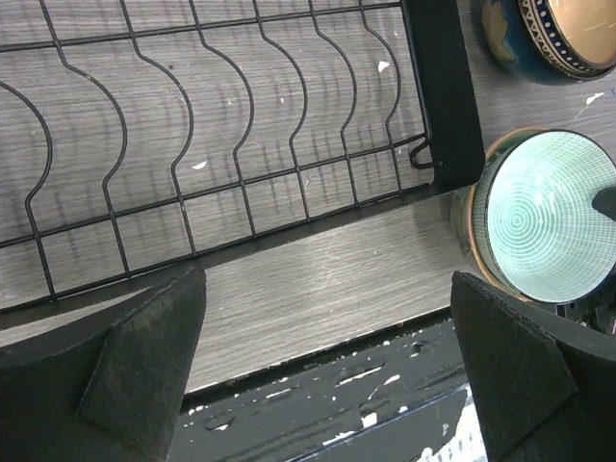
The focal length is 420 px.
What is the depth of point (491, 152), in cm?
27.5
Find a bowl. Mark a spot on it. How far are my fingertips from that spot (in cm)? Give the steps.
Where the fingertips would meet: pixel (326, 283), depth ~ 14.9 cm
Bowl: pixel (548, 243), depth ~ 29.2 cm
Forward = object depth - fingertip depth = 29.2 - 14.9 = 14.3 cm
Right of the fingertips ~ 15.4 cm
Down from the fingertips ~ -1.1 cm
Distance = sqrt(forward**2 + right**2 + down**2) = sqrt(14.3**2 + 15.4**2 + (-1.1)**2) = 21.0 cm
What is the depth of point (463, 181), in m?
0.272
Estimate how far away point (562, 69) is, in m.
0.282
